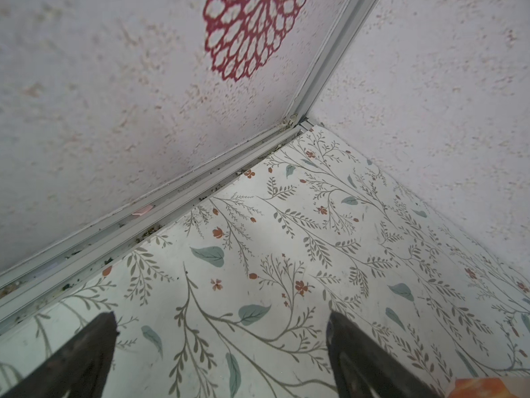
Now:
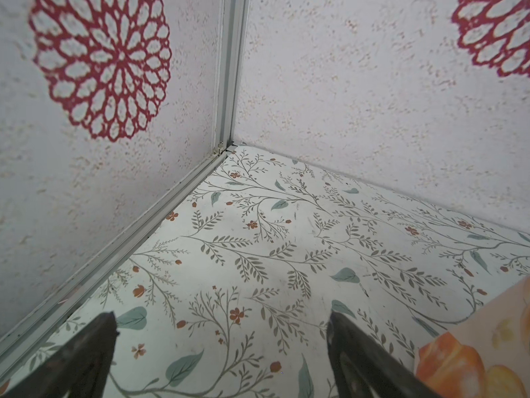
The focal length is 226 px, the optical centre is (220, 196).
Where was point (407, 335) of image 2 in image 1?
[448, 363]
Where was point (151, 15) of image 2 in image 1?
out of view
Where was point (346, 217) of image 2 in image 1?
[411, 237]
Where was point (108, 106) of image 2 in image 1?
[236, 40]
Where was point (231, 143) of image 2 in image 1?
[305, 119]
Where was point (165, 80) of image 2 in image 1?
[287, 29]
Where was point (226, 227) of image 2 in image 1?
[298, 203]
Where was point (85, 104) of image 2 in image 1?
[222, 31]
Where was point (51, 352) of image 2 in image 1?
[144, 258]
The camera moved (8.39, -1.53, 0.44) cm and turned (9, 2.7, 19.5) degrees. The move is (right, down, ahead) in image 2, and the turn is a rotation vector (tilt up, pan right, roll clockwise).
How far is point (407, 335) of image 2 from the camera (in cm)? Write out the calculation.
Match in image 1: (448, 363)
Lens distortion: small, but non-square pixels can throw off triangulation
Depth ≈ 20.6 cm
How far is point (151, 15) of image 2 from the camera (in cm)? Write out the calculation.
Match in image 1: out of view, so can't triangulate
Depth ≈ 25.8 cm
